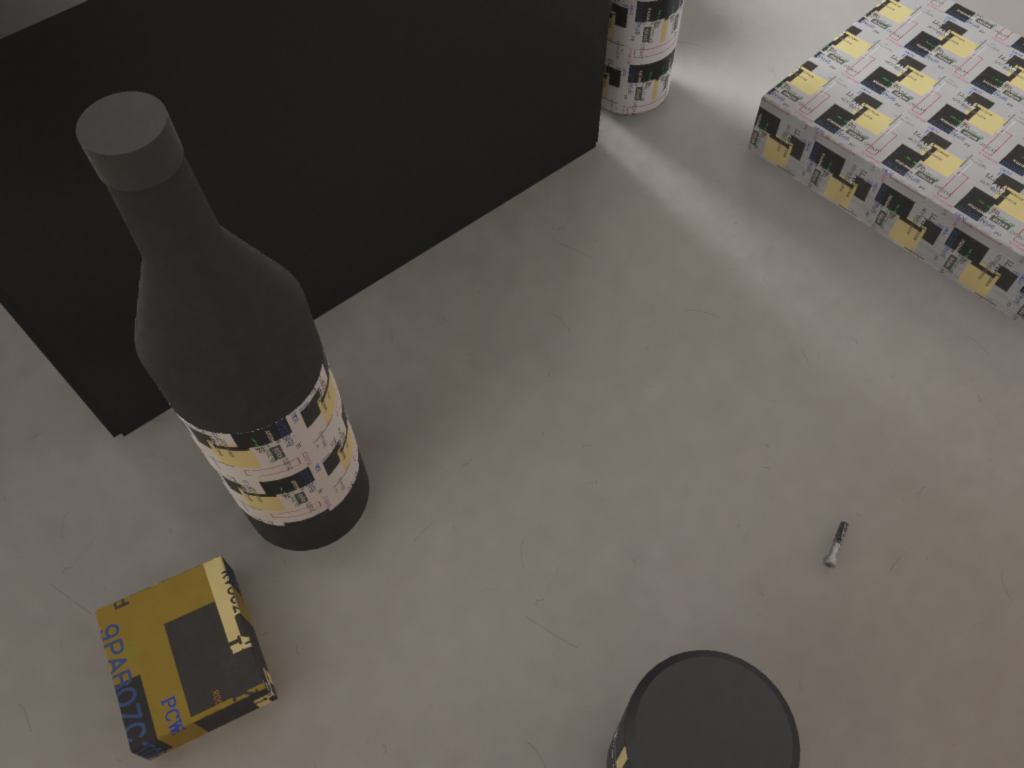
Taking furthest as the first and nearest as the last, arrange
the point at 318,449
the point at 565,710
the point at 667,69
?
the point at 667,69 → the point at 565,710 → the point at 318,449

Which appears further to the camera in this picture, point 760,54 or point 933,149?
point 760,54

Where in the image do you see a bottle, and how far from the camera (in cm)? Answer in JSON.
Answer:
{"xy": [228, 337], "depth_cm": 36.8}

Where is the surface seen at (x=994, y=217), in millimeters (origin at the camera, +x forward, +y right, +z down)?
(597, 319, -110)

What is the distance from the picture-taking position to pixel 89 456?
22.62 inches

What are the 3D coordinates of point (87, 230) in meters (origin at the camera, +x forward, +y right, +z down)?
(0.455, -0.214, -0.077)

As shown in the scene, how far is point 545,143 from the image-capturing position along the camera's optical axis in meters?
0.662

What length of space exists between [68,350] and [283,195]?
0.484ft

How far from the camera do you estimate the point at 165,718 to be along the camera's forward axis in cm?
46.4

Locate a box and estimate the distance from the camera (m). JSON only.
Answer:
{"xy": [183, 658], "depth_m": 0.480}

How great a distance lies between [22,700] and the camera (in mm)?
498

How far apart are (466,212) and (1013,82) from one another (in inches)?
16.28

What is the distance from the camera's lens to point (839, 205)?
2.201 ft

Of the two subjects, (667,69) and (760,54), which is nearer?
(667,69)

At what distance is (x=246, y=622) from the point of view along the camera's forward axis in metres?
0.499

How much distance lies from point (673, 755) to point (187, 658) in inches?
10.30

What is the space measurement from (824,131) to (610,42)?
0.169 m

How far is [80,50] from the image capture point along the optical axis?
390 millimetres

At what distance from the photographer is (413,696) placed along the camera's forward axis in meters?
0.496
